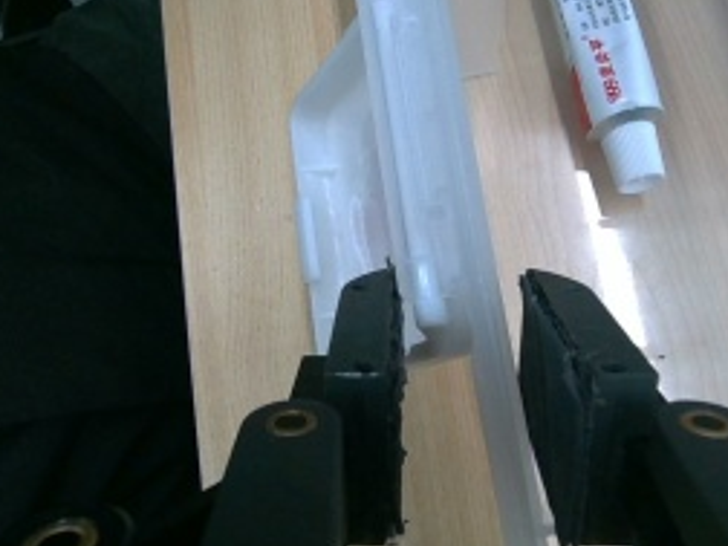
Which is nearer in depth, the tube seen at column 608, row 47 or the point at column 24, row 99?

The tube seen at column 608, row 47.

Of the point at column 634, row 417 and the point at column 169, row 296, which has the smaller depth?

The point at column 634, row 417.

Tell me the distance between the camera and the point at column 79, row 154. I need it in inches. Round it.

10 inches.

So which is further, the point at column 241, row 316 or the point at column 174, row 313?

The point at column 174, row 313.

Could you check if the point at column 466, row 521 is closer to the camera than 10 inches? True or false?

True.

